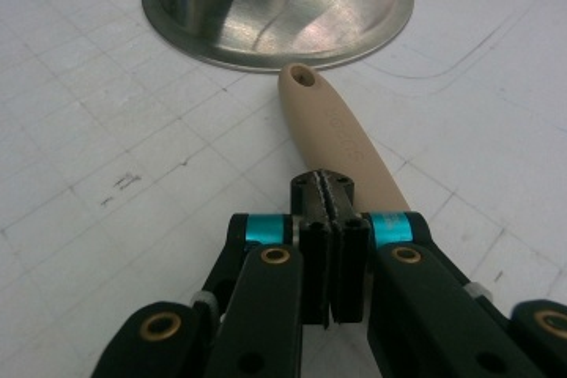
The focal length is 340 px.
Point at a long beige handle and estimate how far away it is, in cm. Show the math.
Position in the image: (331, 137)
Opposite edges: (306, 163), (361, 129)
Size in the image = √((361 − 306)² + (163 − 129)²) = 65 px
Physical size ≈ 1.9 cm
Distance = focal length × physical size / size in the image = 340 × 1.9 / 65 = 9.9 cm
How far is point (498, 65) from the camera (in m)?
0.158
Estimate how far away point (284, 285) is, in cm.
5.7
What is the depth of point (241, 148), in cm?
13.0
